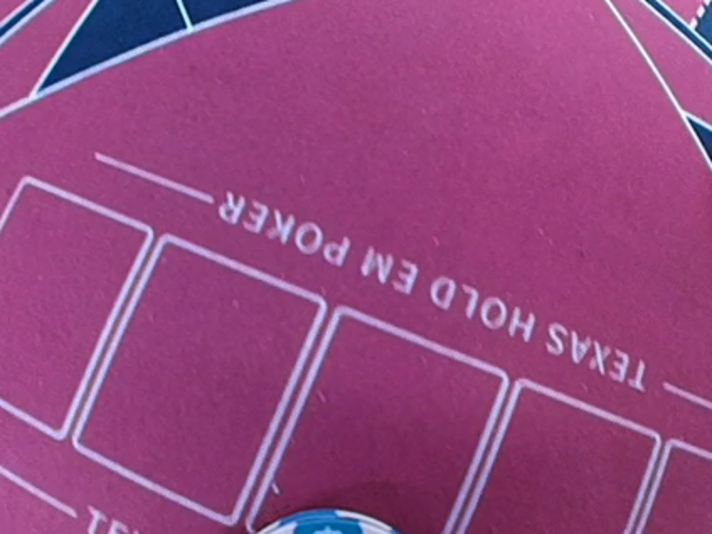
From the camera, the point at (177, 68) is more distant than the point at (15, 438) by 0.02 m.
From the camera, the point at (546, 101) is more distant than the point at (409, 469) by 0.02 m.
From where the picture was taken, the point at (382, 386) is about 0.10 m away.
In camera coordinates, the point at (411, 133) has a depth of 0.12 m.
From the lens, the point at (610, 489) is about 0.10 m away.
